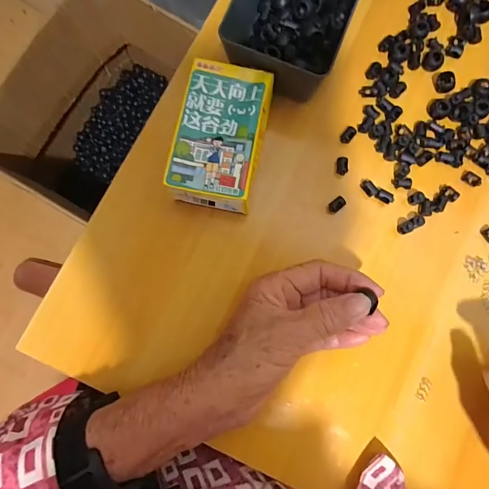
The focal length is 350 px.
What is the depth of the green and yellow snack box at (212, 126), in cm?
28.5
